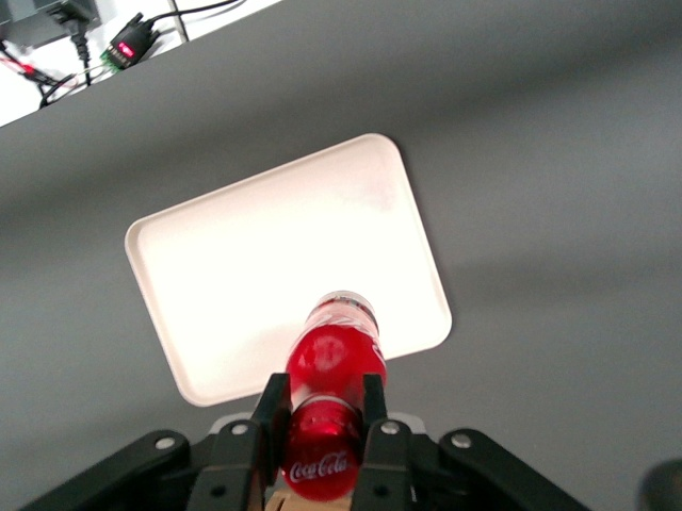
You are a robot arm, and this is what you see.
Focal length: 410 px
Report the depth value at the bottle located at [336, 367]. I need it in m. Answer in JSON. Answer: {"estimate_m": 0.165}
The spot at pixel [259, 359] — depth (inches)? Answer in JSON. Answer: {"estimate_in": 21.2}
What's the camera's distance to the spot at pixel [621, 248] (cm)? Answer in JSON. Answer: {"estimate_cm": 45.8}
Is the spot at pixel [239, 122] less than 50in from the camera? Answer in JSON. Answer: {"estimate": true}
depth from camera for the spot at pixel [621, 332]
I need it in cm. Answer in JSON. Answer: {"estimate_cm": 47.1}
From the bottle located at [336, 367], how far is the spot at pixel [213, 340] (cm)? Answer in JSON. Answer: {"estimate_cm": 42.3}
